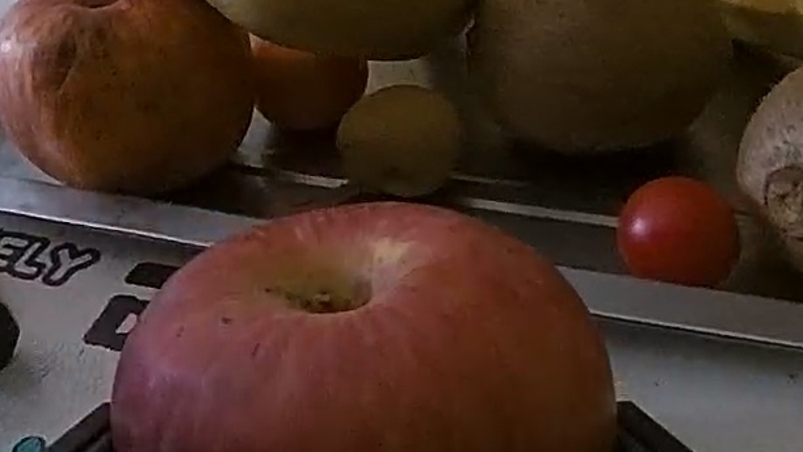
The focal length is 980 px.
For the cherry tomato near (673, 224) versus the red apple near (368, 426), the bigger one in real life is the red apple.
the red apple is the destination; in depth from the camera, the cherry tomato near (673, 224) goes closer
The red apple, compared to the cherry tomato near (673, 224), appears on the left side in the image.
